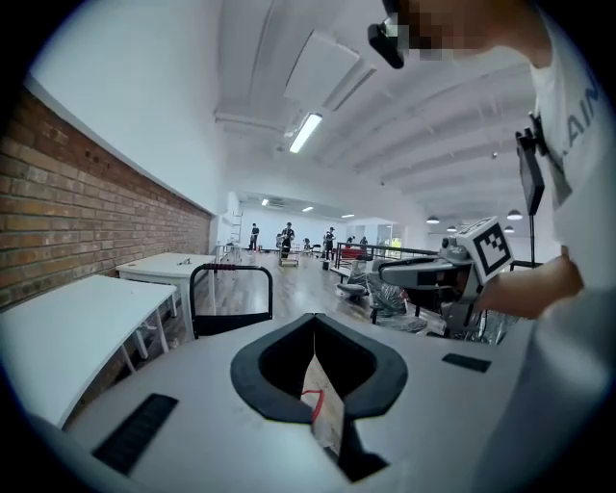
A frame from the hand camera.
- Depth reading at pixel [300, 272]? I need it in cm.
- 416 cm
- I'm wondering how far pixel [250, 292] is from pixel [330, 126]. I need it in cm.
- 365 cm
- Give me the range from the camera to pixel [330, 126]. I need it in cm.
- 255 cm
- Depth ordering question: pixel [307, 194] in front of pixel [250, 292] relative to the camera?
- no
- Hey, which is nearer the camera, pixel [225, 304] or pixel [406, 124]?
- pixel [225, 304]
